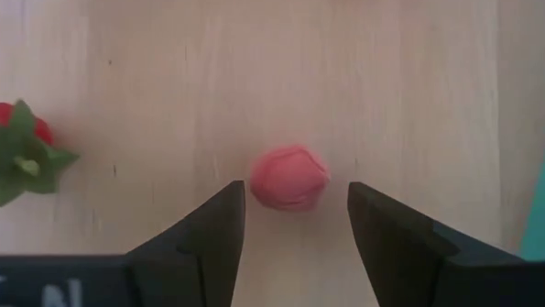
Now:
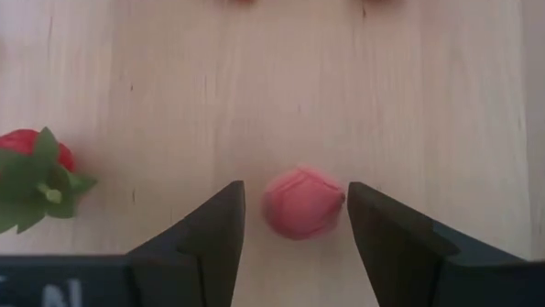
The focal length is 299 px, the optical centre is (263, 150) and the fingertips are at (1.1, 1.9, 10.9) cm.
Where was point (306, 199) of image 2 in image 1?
[290, 173]
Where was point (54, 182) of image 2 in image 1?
[32, 156]
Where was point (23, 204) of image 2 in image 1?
[0, 177]
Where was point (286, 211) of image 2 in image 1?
[270, 185]
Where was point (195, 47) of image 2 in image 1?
[174, 23]
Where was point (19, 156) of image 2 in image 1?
out of view
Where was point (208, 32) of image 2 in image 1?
[188, 9]
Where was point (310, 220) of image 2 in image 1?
[297, 193]
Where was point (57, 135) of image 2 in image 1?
[33, 108]
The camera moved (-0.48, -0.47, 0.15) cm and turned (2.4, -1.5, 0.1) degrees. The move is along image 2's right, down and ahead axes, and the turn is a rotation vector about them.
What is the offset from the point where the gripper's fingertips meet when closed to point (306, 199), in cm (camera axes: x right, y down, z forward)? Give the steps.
Match in image 1: (290, 173)
Lens distortion: small
Without the rotation = (290, 173) rotated by (-2.4, 1.5, -0.1) degrees = (298, 186)
Disparity in y = 186 - 199 = -13 px
Pixels from centre = 186 - 150 = 36 px
Depth = (focal length * move down - pixels from centre * move ahead) / disparity = (299 * (-0.47) - 36 * 0.15) / (-13) = (-140.53 - 5.4) / (-13) = -145.93 / (-13) = 11.2 cm
Right of the camera = (x - centre x) * depth / focal length = (306 - 263) * 11.2 / 299 = 1.6 cm
Down from the camera = (y - centre y) * depth / focal length = (199 - 150) * 11.2 / 299 = 1.8 cm
From the fingertips = (right, down, depth) - fingertips = (1.6, 1.8, 11.2) - (1.1, 1.9, 10.9) = (0.5, -0.1, 0.3) cm
If I closed now, would that point be between the fingertips? yes
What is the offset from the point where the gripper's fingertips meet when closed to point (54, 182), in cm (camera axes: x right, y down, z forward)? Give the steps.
Match in image 1: (32, 156)
Lens distortion: small
Without the rotation = (32, 156) rotated by (-2.4, 1.5, -0.1) degrees = (44, 169)
Disparity in y = 169 - 182 = -13 px
Pixels from centre = 169 - 150 = 19 px
Depth = (focal length * move down - pixels from centre * move ahead) / disparity = (299 * (-0.47) - 19 * 0.15) / (-13) = (-140.53 - 2.85) / (-13) = -143.38 / (-13) = 11.0 cm
Right of the camera = (x - centre x) * depth / focal length = (54 - 263) * 11.0 / 299 = -7.7 cm
Down from the camera = (y - centre y) * depth / focal length = (182 - 150) * 11.0 / 299 = 1.2 cm
From the fingertips = (right, down, depth) - fingertips = (-7.7, 1.2, 11.0) - (1.1, 1.9, 10.9) = (-8.8, -0.7, 0.1) cm
If I closed now, would that point be between the fingertips? no
